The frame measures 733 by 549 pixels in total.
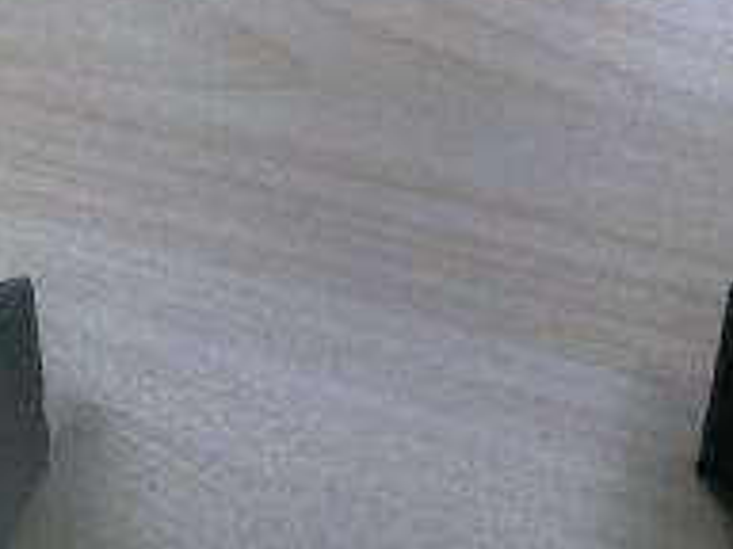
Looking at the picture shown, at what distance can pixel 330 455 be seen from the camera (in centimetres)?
10.2

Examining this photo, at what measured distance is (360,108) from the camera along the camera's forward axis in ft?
0.419

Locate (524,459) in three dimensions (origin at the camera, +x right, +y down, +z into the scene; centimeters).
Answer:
(1.9, 2.3, 10.4)

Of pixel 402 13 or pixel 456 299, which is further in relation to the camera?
pixel 402 13

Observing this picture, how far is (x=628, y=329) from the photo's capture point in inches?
4.45

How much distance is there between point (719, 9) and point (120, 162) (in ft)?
0.332

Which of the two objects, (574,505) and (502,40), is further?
(502,40)

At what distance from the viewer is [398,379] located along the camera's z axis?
0.107 m

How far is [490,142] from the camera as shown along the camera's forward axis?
126 mm

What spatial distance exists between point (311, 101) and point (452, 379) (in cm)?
4.9

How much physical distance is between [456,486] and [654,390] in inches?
1.15

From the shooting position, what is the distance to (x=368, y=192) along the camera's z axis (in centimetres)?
12.1

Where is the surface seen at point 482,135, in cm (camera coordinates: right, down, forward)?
(1.7, -2.1, 12.7)

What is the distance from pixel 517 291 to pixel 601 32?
0.051 metres

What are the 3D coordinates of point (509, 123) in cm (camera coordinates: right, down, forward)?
(2.2, -2.3, 12.8)

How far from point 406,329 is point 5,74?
75 millimetres

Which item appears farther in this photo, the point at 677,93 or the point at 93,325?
the point at 677,93

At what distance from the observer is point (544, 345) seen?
111mm

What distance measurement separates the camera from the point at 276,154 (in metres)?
0.123

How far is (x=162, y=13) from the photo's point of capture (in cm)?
13.5

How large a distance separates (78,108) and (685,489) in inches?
3.94
